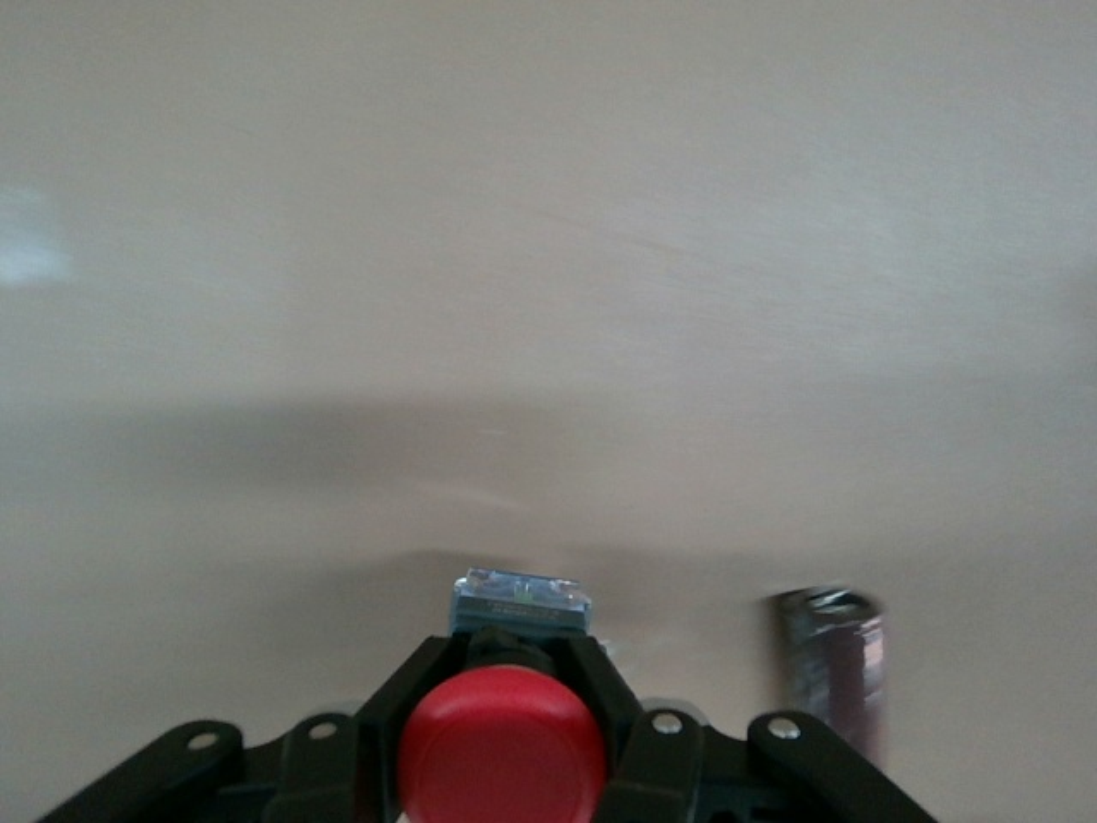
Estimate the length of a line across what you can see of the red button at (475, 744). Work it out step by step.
Physical size ≈ 3.4 cm
Endpoints: (400, 744), (602, 744)
Apparent size = 602 − 400 = 202 px
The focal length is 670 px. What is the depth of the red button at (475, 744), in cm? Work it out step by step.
Depth = focal length × physical size ÷ apparent size = 670 × 3.4 ÷ 202 = 11.3 cm
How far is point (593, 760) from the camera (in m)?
0.111
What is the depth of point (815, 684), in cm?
24.4
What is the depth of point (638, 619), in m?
0.251
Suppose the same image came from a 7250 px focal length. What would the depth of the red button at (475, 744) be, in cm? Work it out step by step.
Depth = focal length × physical size ÷ apparent size = 7250 × 3.4 ÷ 202 = 122.0 cm
